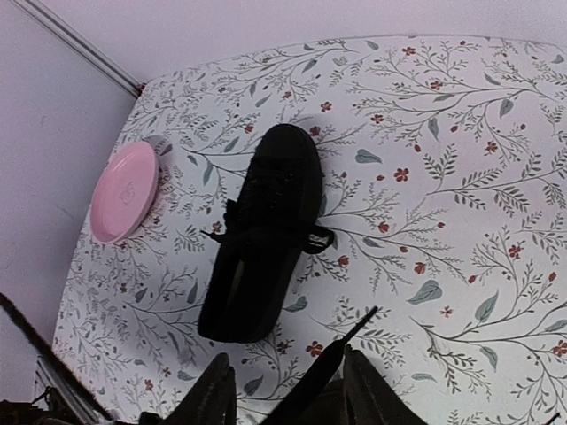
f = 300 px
Operator: how far left right up down to get on the floral cloth at (438,132)
Round it.
Robot: right by 7 inches; up by 2 inches
Operator: Robot, how far forward along the approach axis is the black canvas shoe at (270,227) from your fingertips? Round it.
Robot: 7 inches
Operator: What's the approach-axis offset to the floral cloth at (438,132) from the fingertips? Round it.
Robot: 10 inches
Operator: Should the end effector go left or right so it's aligned with the black canvas shoe at (270,227)?
Robot: left
